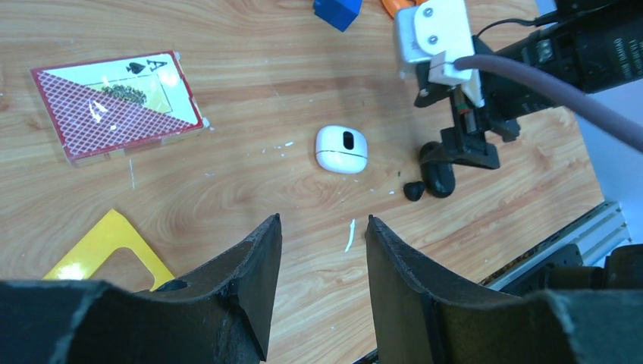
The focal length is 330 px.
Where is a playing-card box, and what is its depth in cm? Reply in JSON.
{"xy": [119, 101], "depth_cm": 22.9}
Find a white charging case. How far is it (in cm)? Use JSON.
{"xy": [342, 148], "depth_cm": 30.8}
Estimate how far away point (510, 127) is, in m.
0.275
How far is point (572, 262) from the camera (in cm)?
49.0
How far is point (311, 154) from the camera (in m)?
0.319
